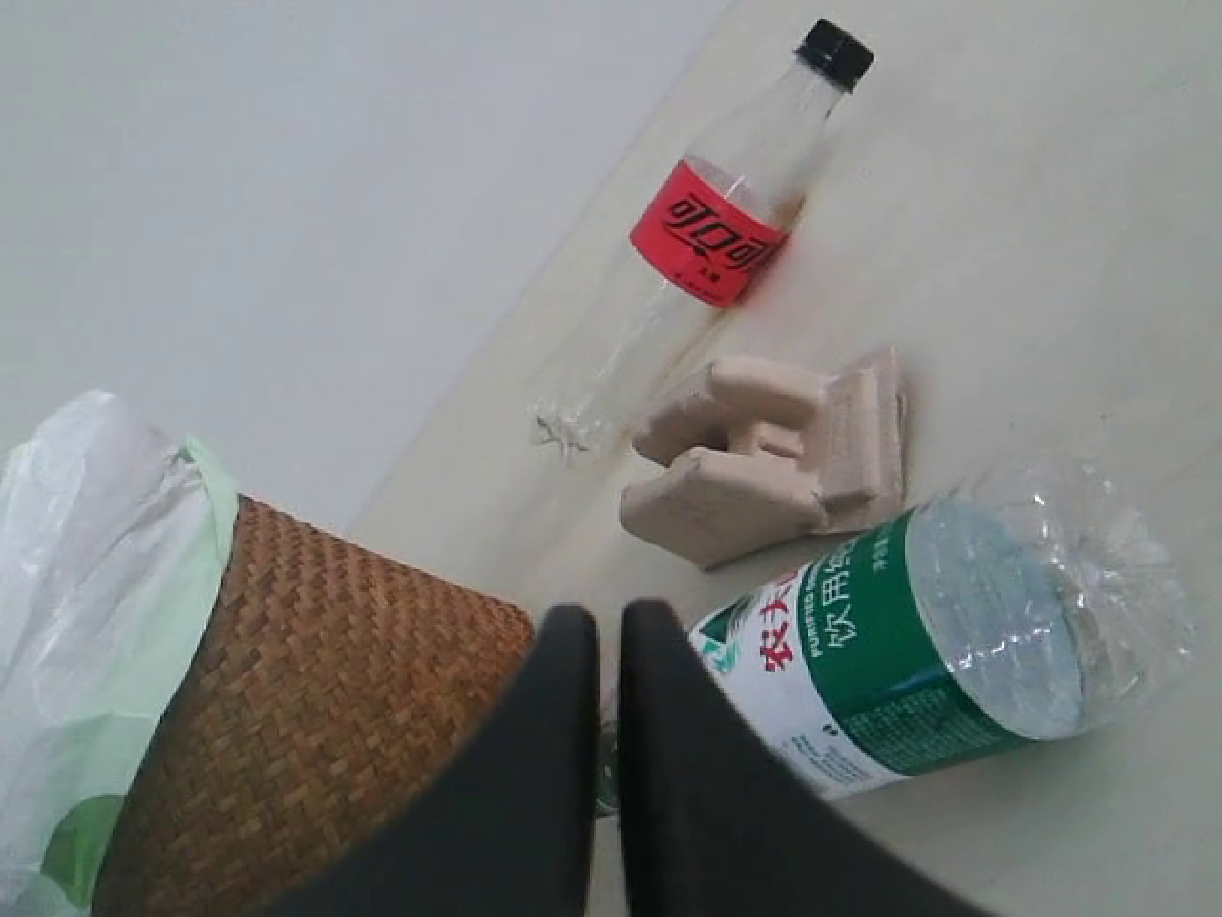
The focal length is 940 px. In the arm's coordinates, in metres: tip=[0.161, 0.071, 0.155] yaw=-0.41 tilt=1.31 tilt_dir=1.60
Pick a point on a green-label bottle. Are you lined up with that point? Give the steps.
Green-label bottle: at (917, 652)
Spot straight below the gripper: right of the picture
Offset right in the picture ≈ -0.038 m
Offset up in the picture ≈ 0.051 m
Picture right, in the arm's axes = (cos(yaw), sin(yaw)) = (cos(-0.41), sin(-0.41)) = (0.917, -0.399)
Picture up, in the arm's axes = (-sin(yaw), cos(yaw)) = (0.399, 0.917)
Move = offset right × picture right + offset up × picture up = -0.038 × (0.917, -0.399) + 0.051 × (0.399, 0.917) = (-0.014, 0.062) m
New position = tip + move = (0.161, 0.071) + (-0.014, 0.062) = (0.147, 0.133) m
Length of the move = √((-0.014)² + 0.062²) = 0.064 m
Lined up (within 0.02 m)? 0.064 ≥ 0.02, so no
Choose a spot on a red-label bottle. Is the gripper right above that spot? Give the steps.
Red-label bottle: at (711, 230)
Spot straight below the gripper: right of the picture
Offset right in the picture ≈ -0.105 m
Offset up in the picture ≈ 0.291 m
Picture right, in the arm's axes = (cos(yaw), sin(yaw)) = (cos(-0.41), sin(-0.41)) = (0.917, -0.399)
Picture up, in the arm's axes = (-sin(yaw), cos(yaw)) = (0.399, 0.917)
Move = offset right × picture right + offset up × picture up = -0.105 × (0.917, -0.399) + 0.291 × (0.399, 0.917) = (0.020, 0.309) m
New position = tip + move = (0.161, 0.071) + (0.020, 0.309) = (0.181, 0.380) m
Length of the move = √(0.020² + 0.309²) = 0.310 m
Lined up (within 0.02 m)? 0.310 ≥ 0.02, so no
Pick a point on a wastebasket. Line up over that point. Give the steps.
Wastebasket: at (308, 709)
Spot straight below the gripper: right of the picture
Offset right in the picture ≈ -0.291 m
Offset up in the picture ≈ 0.111 m
Picture right, in the arm's axes = (cos(yaw), sin(yaw)) = (cos(-0.41), sin(-0.41)) = (0.917, -0.399)
Picture up, in the arm's axes = (-sin(yaw), cos(yaw)) = (0.399, 0.917)
Move = offset right × picture right + offset up × picture up = -0.291 × (0.917, -0.399) + 0.111 × (0.399, 0.917) = (-0.223, 0.218) m
New position = tip + move = (0.161, 0.071) + (-0.223, 0.218) = (-0.062, 0.289) m
Length of the move = √((-0.223)² + 0.218²) = 0.312 m
Lined up already (within 0.02 m)? 0.312 ≥ 0.02, so no
